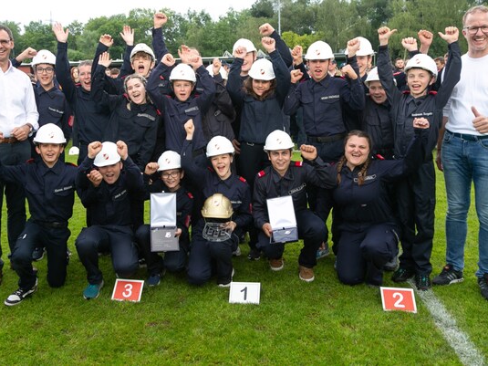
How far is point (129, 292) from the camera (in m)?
4.66
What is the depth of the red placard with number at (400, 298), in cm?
424.2
